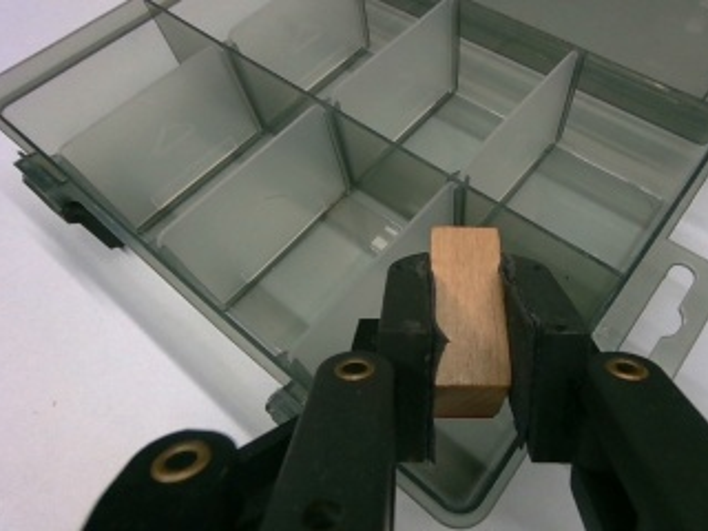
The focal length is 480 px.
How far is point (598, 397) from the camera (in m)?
0.061
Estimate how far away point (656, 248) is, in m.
0.120
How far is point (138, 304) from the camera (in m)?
0.159
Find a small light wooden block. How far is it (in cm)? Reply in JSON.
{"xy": [472, 381], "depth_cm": 7.7}
